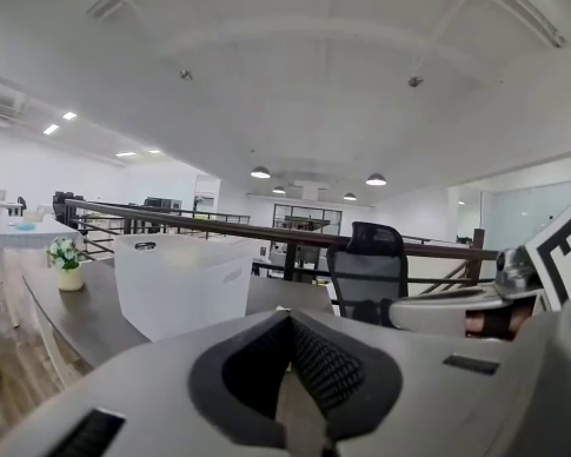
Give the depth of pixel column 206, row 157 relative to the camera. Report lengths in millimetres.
3993
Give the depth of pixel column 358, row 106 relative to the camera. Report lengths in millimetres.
2889
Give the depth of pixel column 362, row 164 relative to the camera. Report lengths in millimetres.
5021
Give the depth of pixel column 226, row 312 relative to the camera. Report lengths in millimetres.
383
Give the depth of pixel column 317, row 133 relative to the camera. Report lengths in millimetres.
3941
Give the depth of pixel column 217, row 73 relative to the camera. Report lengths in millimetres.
2217
